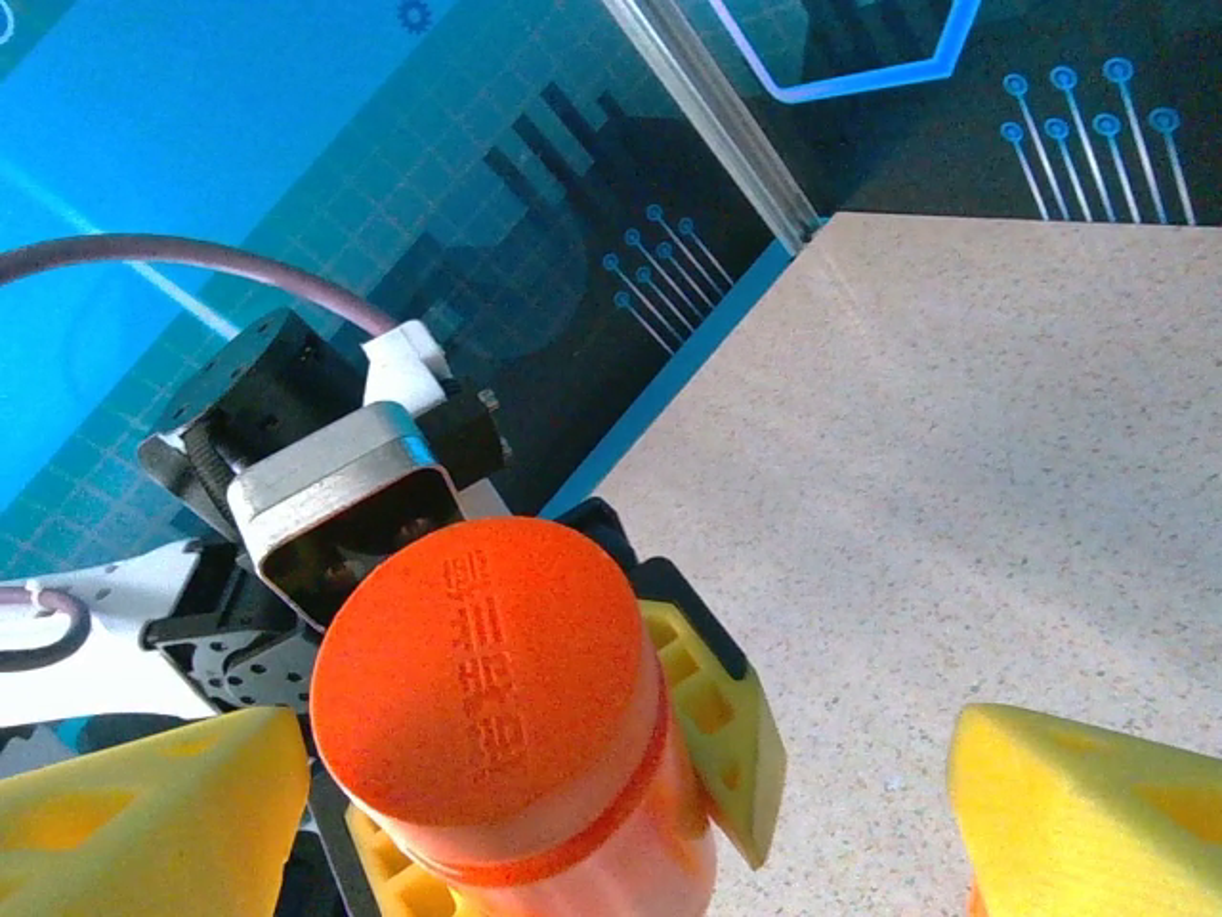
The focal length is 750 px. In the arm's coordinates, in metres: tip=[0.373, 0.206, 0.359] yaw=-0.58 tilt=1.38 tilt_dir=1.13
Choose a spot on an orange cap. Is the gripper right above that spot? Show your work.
Orange cap: pixel (485, 688)
Spot straight below the gripper: (626, 745)
Offset right in the picture ≈ -0.015 m
Offset up in the picture ≈ 0.009 m
Picture right, in the arm's axes = (cos(yaw), sin(yaw)) = (cos(-0.58), sin(-0.58)) = (0.836, -0.548)
Picture up, in the arm's axes = (-sin(yaw), cos(yaw)) = (0.548, 0.836)
Move = offset right · picture right + offset up · picture up = -0.015 · (0.836, -0.548) + 0.009 · (0.548, 0.836) = (-0.008, 0.016) m
Target = tip + move = (0.373, 0.206) + (-0.008, 0.016) = (0.365, 0.222) m
Distance to move = √((-0.008)² + 0.016²) = 0.018 m
Lined up (within 0.02 m)? 0.018 < 0.02, so yes
